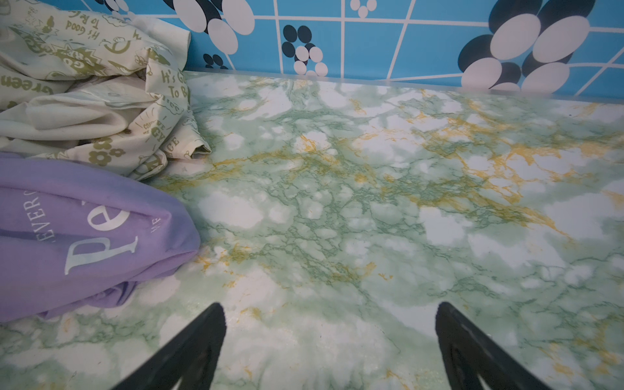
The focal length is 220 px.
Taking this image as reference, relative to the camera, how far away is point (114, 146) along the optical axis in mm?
237

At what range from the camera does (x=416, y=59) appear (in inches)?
14.05

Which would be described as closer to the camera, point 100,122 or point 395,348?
point 395,348

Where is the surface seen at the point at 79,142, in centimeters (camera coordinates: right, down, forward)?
(-31.3, -5.5, 27.3)

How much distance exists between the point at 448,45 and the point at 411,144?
0.171 meters

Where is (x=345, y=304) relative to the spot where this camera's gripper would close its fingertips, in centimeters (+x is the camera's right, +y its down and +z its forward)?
(1.7, 5.1, 11.0)

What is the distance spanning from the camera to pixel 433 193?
10.04 inches

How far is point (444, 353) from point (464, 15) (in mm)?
385

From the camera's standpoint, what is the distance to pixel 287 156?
297 mm

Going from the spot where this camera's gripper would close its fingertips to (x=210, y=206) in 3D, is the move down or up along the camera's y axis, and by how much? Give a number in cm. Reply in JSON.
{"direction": "up", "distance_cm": 3.1}

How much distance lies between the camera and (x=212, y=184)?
28.2cm

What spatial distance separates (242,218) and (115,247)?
4.41 inches

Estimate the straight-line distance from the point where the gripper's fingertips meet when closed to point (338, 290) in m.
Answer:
0.124

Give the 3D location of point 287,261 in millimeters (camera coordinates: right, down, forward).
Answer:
(-43, 71, 227)

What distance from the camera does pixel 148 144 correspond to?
254mm

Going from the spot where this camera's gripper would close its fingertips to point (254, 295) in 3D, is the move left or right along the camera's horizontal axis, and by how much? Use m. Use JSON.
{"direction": "left", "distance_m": 0.071}

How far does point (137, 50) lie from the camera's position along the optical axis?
0.921ft

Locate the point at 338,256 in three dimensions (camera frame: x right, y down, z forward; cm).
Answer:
(1.0, 6.6, 22.6)

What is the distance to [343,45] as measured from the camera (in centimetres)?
36.5

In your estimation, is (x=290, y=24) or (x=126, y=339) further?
(x=290, y=24)

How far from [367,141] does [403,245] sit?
0.141m

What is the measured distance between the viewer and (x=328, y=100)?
347 mm

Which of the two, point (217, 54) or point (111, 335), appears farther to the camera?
point (217, 54)

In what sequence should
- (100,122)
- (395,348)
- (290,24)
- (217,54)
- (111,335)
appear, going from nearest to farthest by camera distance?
(395,348)
(111,335)
(100,122)
(290,24)
(217,54)

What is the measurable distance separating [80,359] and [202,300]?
0.359 feet

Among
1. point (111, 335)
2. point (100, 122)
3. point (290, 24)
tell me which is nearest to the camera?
point (111, 335)

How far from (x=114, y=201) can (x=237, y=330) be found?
0.540ft
